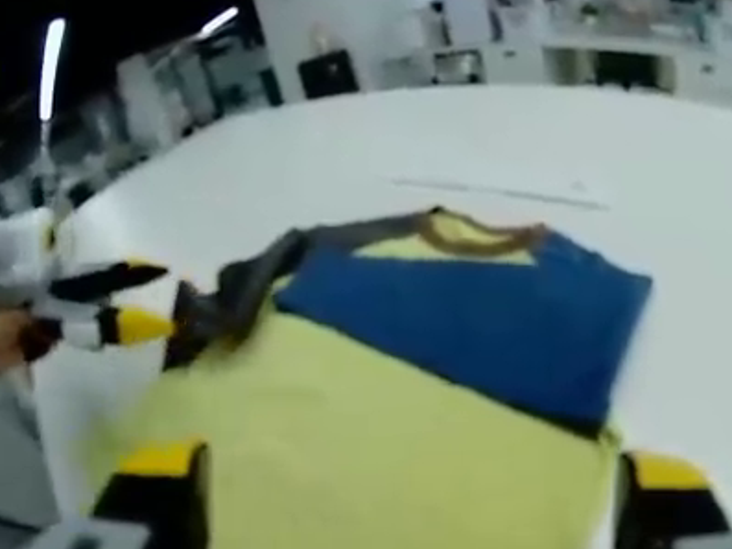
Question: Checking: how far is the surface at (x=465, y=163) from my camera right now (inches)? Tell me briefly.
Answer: In this image, the depth of the surface at (x=465, y=163) is roughly 19.5in.

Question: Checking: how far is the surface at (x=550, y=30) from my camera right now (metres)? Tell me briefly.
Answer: The distance from the camera to the surface at (x=550, y=30) is 1.925m.

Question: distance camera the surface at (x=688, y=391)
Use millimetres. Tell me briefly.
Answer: Seen from the camera, the surface at (x=688, y=391) lies at a depth of 165mm.

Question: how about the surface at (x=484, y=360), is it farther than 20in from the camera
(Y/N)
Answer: N

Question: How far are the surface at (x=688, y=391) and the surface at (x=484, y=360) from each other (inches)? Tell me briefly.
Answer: The segment joining the surface at (x=688, y=391) and the surface at (x=484, y=360) has a length of 5.5in.

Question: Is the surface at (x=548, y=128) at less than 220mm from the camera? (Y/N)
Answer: N

